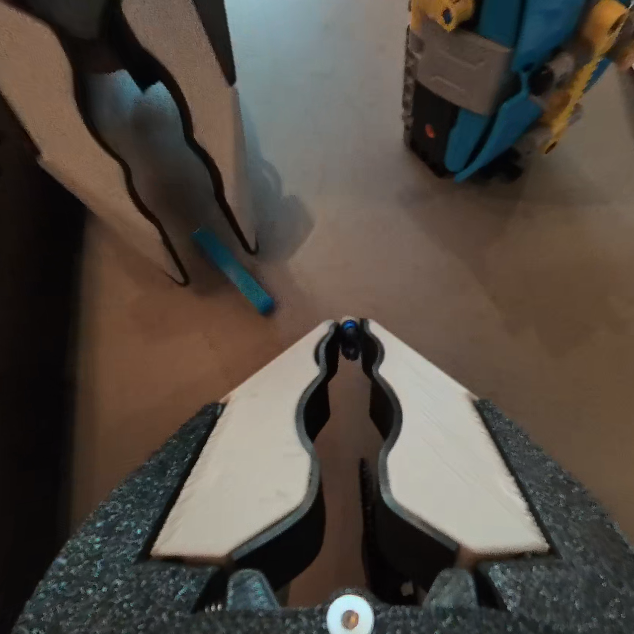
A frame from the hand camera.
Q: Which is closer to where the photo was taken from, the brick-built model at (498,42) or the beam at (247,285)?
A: brick-built model
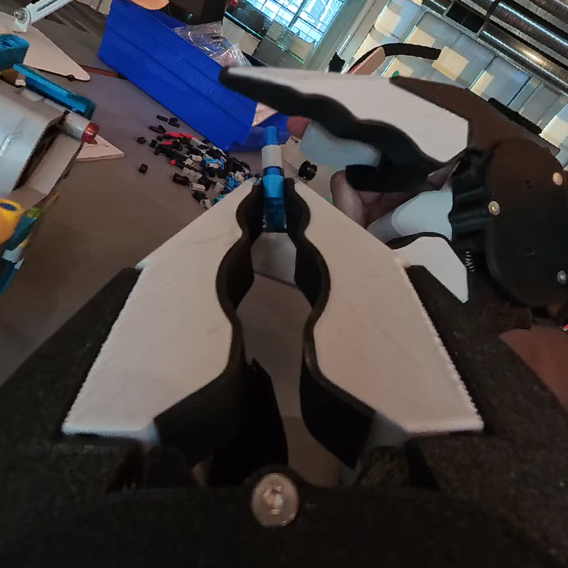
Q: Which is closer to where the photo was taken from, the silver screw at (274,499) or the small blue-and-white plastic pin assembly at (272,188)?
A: silver screw
